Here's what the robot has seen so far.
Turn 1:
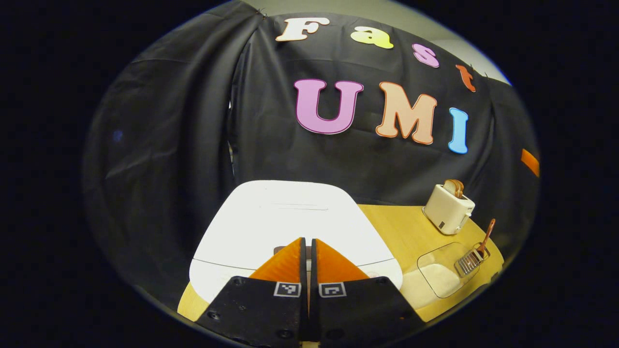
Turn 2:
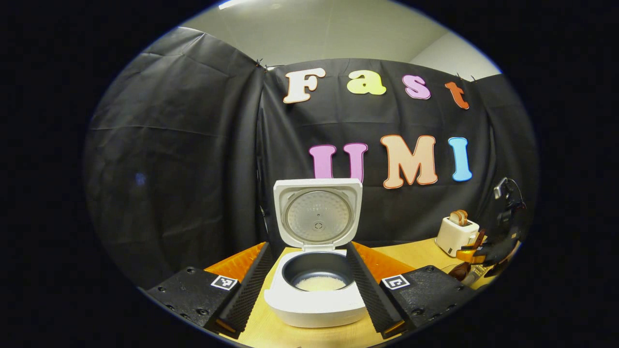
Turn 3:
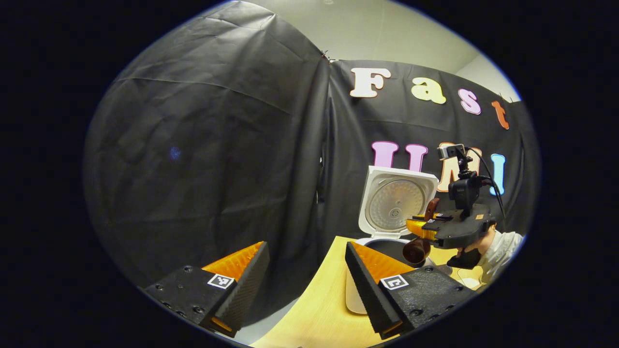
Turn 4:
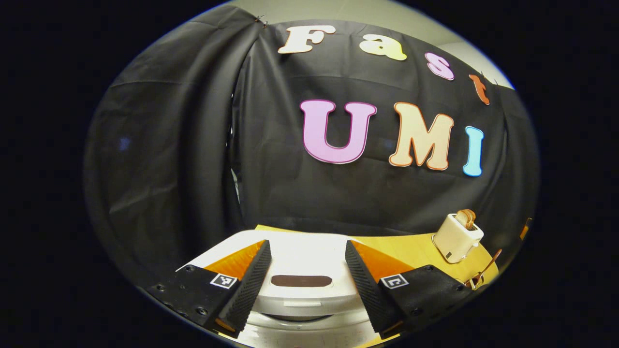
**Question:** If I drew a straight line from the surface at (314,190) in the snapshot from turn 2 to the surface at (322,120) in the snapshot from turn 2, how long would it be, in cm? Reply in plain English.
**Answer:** 56.7 centimeters or so.

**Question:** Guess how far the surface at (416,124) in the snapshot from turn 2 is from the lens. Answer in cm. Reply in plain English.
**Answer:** The camera is 62.9 centimeters from the surface at (416,124) in the snapshot from turn 2.

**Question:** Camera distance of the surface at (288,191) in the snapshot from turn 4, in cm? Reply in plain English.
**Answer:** Roughly 68.6 centimeters from the viewpoint.

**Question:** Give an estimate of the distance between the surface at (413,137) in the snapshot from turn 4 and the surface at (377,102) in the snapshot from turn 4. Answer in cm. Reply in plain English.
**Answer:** They're about 21.3 centimeters apart.

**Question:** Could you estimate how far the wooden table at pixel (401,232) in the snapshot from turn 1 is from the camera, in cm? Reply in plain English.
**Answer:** 44.0 centimeters, roughly.

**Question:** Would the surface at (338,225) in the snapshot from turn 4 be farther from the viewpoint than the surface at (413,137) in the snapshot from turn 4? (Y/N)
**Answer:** Y

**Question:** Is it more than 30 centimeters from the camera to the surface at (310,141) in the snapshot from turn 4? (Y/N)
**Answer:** Y

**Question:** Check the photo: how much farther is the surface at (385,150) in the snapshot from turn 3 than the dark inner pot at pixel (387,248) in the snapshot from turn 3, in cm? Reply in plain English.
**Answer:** About 35.5 centimeters.

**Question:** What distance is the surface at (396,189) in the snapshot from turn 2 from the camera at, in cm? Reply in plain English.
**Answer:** Approximately 69.3 centimeters.

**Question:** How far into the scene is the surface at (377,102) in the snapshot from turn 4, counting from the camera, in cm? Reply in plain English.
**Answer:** The camera is 50.0 centimeters from the surface at (377,102) in the snapshot from turn 4.

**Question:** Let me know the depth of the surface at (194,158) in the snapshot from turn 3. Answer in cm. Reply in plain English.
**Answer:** It's 29.2 centimeters away.

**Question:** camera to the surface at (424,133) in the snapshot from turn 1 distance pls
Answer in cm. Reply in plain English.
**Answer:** 54.8 centimeters, roughly.

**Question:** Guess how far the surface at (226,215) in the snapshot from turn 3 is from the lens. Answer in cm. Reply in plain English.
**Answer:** Maybe 39.8 centimeters.

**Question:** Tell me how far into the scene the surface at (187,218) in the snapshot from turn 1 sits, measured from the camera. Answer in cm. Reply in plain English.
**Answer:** Close to 47.8 centimeters.

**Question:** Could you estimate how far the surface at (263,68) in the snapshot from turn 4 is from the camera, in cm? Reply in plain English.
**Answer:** Around 53.7 centimeters.

